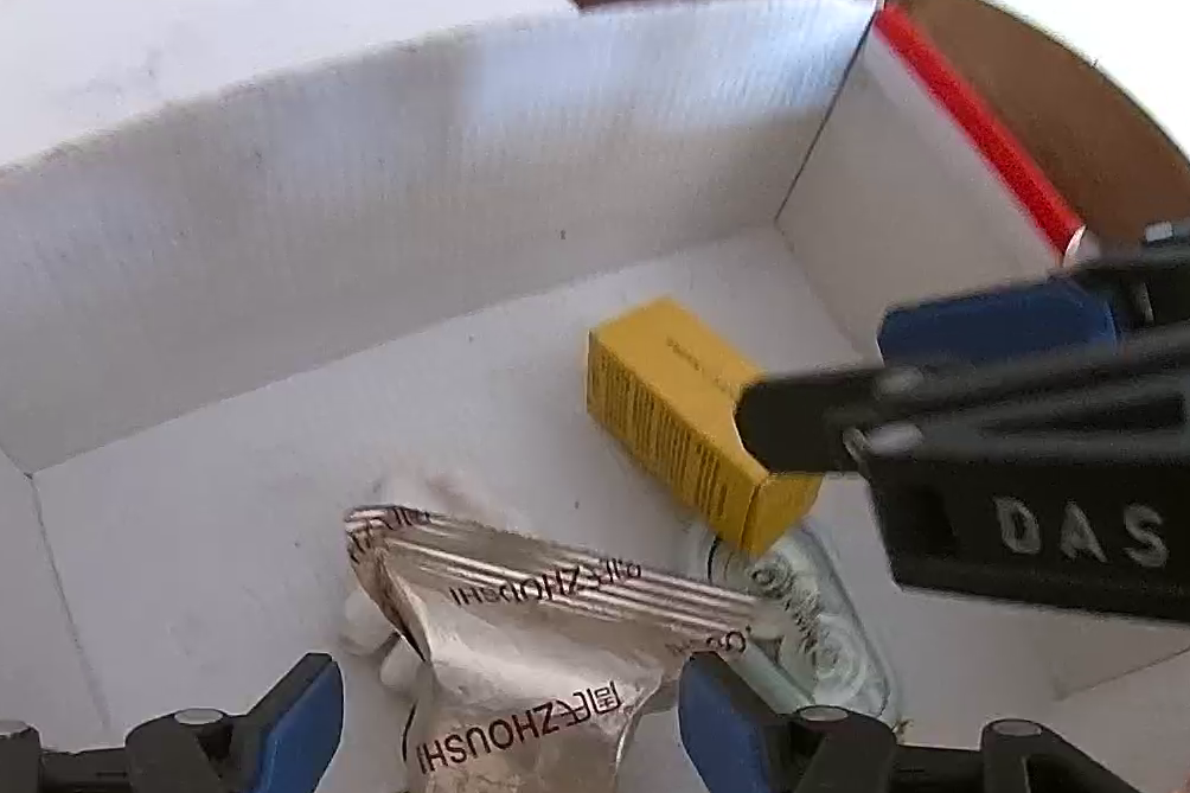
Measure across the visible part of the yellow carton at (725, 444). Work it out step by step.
Physical size ≈ 7.7 cm
Endpoints: (603, 322), (799, 518)
Size in pixels = sqrt((799 - 603)^2 + (518 - 322)^2) = 277 px
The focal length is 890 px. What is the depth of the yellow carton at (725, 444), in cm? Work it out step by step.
Distance from the camera = focal length * physical size / size in pixels = 890 * 7.7 / 277 = 24.7 cm
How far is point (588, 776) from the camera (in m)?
0.182
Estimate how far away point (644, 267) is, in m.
0.307
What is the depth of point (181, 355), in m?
0.240
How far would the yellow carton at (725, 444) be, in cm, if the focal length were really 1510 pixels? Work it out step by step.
Distance from the camera = focal length * physical size / size in pixels = 1510 * 7.7 / 277 = 42.0 cm
